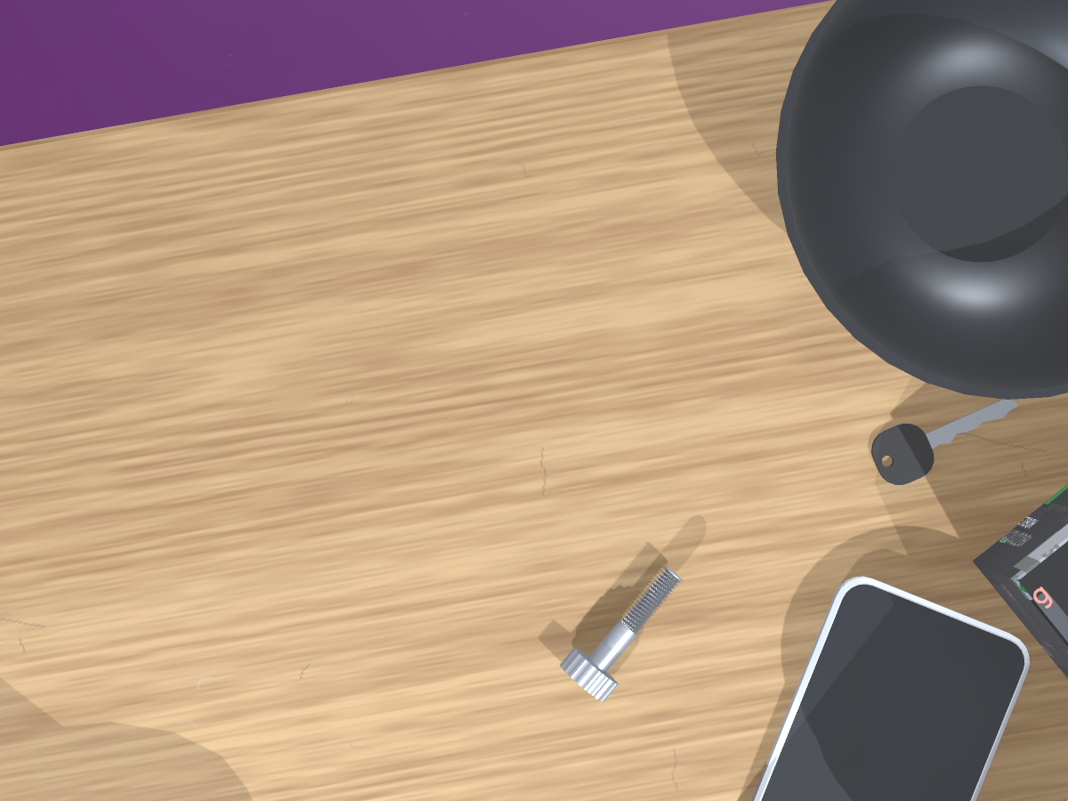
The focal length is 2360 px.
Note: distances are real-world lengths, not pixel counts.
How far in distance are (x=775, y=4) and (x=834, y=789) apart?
2.717 ft

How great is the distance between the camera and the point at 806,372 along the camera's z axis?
79.6 cm

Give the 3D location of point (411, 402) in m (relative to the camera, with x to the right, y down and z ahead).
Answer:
(-0.041, 0.001, 0.797)

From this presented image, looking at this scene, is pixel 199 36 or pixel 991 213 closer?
pixel 991 213

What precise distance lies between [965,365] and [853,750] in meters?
0.136

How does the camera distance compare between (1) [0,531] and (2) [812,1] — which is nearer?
(1) [0,531]

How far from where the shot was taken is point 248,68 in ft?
4.995

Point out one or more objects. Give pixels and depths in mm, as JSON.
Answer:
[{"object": "bolt", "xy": [617, 641], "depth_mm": 784}]

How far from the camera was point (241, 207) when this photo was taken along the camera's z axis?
79.5cm

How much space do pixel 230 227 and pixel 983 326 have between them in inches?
9.97

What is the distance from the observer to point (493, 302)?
0.796 m

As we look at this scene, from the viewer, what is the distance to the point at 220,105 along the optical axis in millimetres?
1523

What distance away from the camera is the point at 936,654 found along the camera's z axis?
31.09 inches

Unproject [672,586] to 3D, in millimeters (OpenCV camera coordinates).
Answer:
(46, 62, 786)

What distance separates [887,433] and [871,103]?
4.35 inches

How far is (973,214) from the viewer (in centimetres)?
79.1

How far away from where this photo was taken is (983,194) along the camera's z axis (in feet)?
2.596
